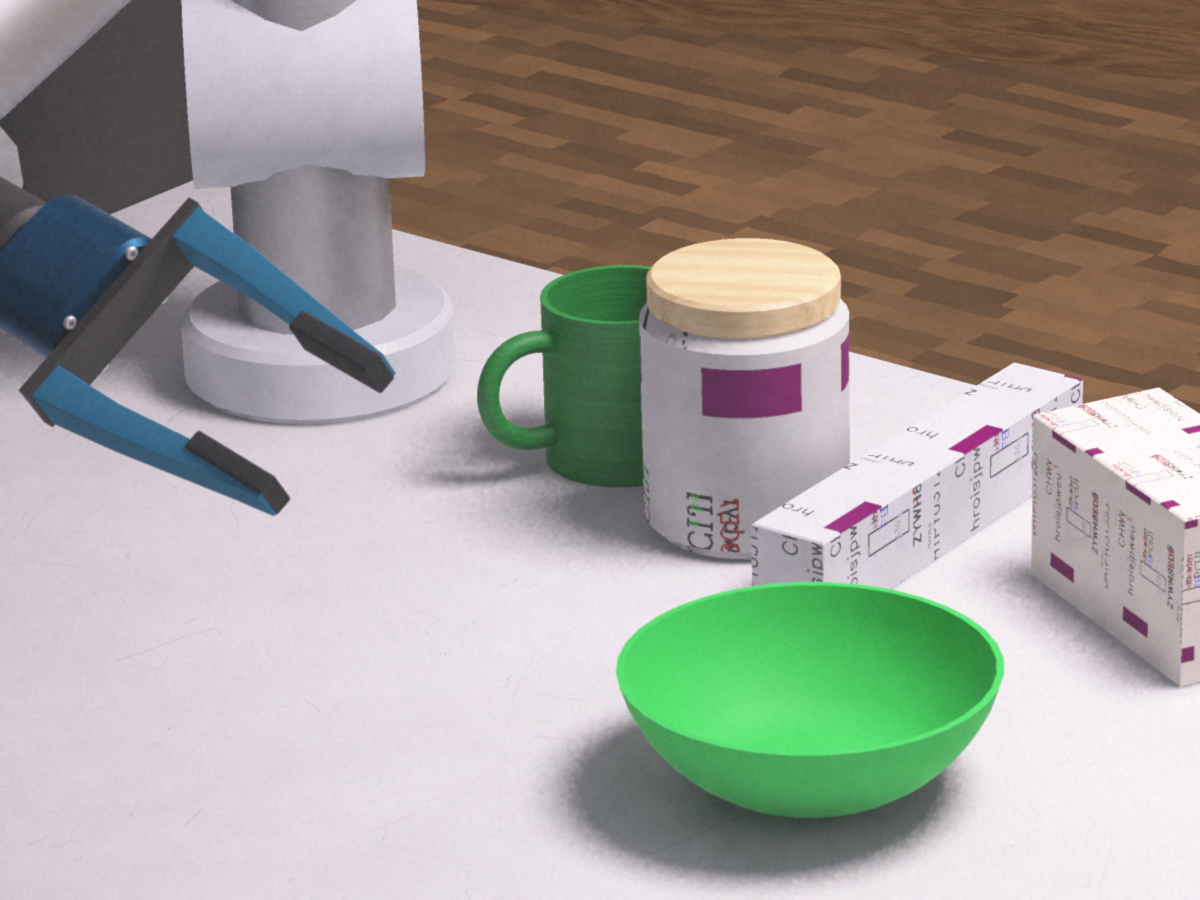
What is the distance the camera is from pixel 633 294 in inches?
78.43

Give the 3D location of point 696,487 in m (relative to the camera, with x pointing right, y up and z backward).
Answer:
(0.041, -0.016, -1.871)

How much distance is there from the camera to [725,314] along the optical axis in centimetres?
183.8

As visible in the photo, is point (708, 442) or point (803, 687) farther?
point (708, 442)

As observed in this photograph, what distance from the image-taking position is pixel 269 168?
2006 mm

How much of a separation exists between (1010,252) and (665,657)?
7.617 feet

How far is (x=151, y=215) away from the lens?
2291 millimetres

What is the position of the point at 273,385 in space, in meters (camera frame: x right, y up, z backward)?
(-0.150, 0.030, -2.023)

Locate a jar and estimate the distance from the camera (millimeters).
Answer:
(740,387), 1846 millimeters

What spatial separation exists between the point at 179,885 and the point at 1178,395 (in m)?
2.159

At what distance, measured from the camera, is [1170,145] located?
13.948ft

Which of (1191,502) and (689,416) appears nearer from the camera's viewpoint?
(1191,502)

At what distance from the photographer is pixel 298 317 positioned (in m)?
1.558

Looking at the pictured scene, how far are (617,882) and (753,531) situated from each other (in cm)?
23.4

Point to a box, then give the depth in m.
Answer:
(1124, 521), 1.777 m

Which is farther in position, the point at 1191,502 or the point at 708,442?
the point at 708,442

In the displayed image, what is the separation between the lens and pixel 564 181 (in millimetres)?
4208

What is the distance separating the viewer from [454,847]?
1659 millimetres

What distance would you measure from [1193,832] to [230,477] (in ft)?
1.294
